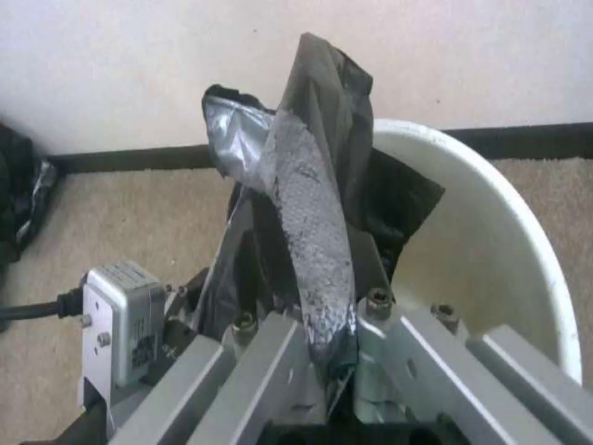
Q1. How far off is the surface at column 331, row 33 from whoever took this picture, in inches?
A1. 15.9 inches

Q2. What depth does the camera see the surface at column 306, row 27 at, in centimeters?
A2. 40.2 centimeters

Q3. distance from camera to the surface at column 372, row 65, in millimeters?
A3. 434 millimeters

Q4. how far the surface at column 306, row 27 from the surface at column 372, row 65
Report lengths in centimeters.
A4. 10.5 centimeters

